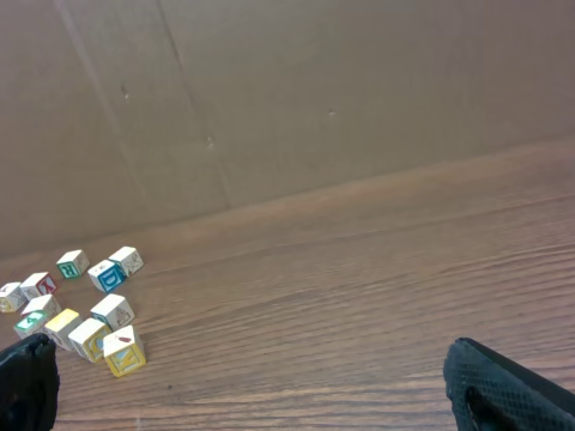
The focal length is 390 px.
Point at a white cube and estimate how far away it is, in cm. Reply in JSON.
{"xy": [113, 311], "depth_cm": 42.9}
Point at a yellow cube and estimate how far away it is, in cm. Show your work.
Position in the image: (123, 346)
Edges: (114, 332), (133, 370)
Size in pixels = sqrt((133 - 114)^2 + (370 - 332)^2) = 42 px
Real size ≈ 4.2 cm
Distance = focal length * real size / size in pixels = 390 * 4.2 / 42 = 39.0 cm
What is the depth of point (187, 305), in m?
0.444
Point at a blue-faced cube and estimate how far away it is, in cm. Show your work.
Position in the image: (108, 277)
Edges: (94, 284), (117, 267)
Size in pixels = sqrt((117 - 94)^2 + (284 - 267)^2) = 29 px
Real size ≈ 3.6 cm
Distance = focal length * real size / size in pixels = 390 * 3.6 / 29 = 48.4 cm
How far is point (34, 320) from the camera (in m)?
0.453
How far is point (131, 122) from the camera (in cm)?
61.7
